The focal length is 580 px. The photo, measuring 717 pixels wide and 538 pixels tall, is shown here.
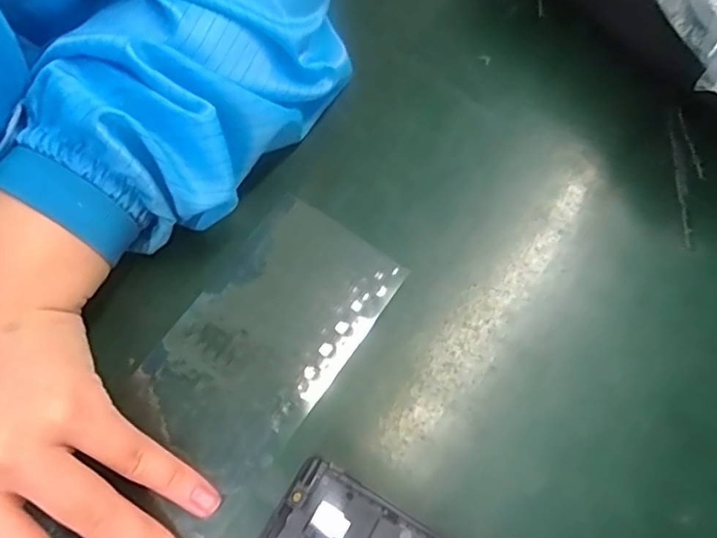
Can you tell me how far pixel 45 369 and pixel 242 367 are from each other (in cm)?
7.6

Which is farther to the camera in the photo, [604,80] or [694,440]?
[604,80]

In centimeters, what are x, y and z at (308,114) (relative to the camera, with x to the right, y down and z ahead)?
(-2.4, -7.4, 27.7)

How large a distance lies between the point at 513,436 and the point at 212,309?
13.9 centimetres

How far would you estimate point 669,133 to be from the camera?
28.6 centimetres

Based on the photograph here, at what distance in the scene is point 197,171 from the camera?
0.735ft

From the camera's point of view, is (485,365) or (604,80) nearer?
(485,365)

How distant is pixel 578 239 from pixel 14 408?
238 millimetres

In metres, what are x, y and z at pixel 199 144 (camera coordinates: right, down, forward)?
(-0.061, -0.048, 0.222)

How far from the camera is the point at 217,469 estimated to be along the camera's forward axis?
234mm

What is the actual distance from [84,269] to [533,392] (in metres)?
0.19

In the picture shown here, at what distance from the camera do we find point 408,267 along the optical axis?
26.5cm

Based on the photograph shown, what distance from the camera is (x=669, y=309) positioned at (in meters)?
0.26

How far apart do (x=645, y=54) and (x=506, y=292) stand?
141 mm

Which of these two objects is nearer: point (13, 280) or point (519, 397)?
point (13, 280)

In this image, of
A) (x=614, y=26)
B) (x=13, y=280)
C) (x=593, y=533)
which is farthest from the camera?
(x=614, y=26)

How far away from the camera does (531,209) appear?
0.909 ft

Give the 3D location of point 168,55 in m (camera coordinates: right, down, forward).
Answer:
(-0.073, -0.081, 0.219)

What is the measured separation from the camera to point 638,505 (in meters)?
0.23

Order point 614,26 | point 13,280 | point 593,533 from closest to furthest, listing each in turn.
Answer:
point 13,280, point 593,533, point 614,26

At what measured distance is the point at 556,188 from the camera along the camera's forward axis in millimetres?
279

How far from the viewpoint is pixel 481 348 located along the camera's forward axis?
0.25m

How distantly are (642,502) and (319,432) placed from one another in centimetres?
13.1
